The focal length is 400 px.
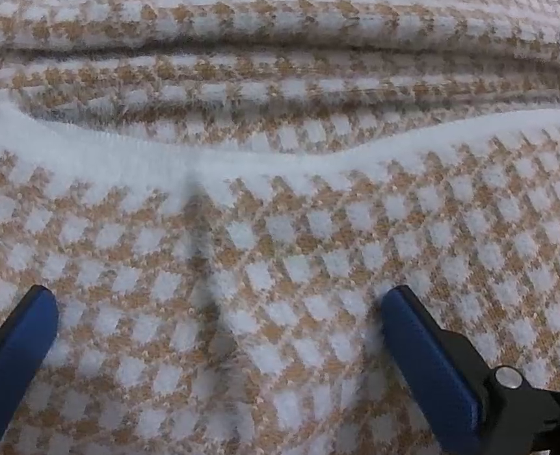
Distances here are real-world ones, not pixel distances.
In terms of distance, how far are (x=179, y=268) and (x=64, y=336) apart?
4.0cm

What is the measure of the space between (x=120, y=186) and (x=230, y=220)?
35 millimetres

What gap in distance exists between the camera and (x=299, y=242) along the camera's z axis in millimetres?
113

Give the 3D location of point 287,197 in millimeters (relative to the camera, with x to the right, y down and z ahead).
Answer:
(2, -9, 117)

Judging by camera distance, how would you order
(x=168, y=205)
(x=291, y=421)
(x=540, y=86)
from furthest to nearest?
(x=540, y=86) > (x=168, y=205) > (x=291, y=421)

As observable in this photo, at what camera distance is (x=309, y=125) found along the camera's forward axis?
0.136 meters

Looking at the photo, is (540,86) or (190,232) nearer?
(190,232)

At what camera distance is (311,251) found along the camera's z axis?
11.2 cm

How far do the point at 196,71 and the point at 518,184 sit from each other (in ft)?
0.374

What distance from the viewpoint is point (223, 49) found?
0.124m

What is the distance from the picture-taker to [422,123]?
0.139 m

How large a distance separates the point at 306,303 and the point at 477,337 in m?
0.050

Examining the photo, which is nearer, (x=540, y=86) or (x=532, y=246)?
(x=532, y=246)

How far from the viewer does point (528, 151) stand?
4.68 inches

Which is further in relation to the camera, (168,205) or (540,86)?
(540,86)

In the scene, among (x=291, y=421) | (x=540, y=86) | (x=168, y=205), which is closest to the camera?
(x=291, y=421)

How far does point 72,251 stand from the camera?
106mm

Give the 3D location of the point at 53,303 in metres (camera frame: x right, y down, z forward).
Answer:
(-0.061, 0.023, 0.097)

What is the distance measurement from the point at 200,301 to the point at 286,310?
23 millimetres

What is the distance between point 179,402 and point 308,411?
0.033 meters

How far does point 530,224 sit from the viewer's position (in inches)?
4.29

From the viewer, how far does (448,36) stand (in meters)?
0.123

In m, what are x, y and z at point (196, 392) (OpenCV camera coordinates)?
(-0.020, 0.044, 0.097)
